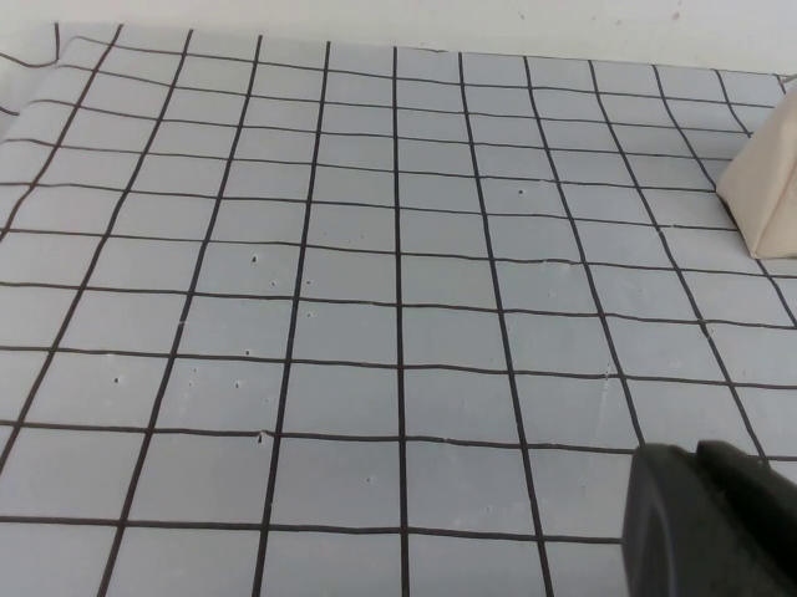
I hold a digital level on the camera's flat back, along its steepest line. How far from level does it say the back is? 49 degrees
